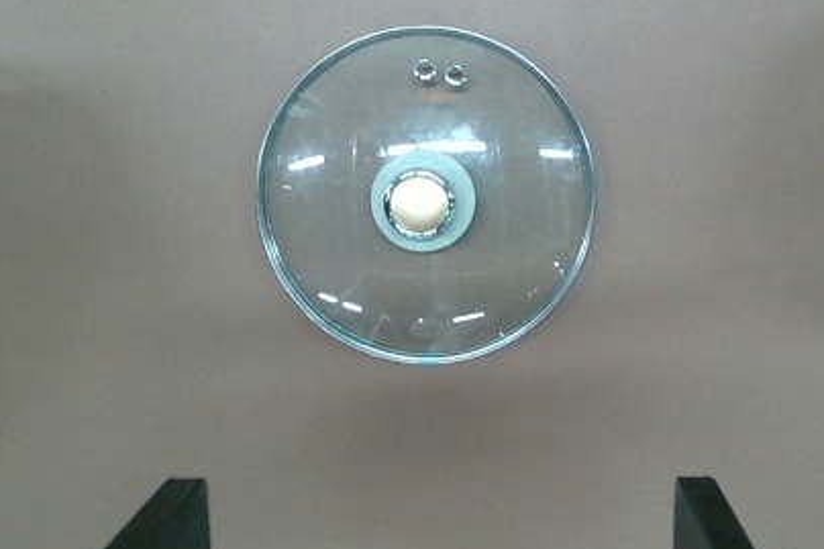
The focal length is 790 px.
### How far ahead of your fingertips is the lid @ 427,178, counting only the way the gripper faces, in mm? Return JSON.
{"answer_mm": 347}

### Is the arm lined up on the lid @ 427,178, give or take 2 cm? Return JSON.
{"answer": false}

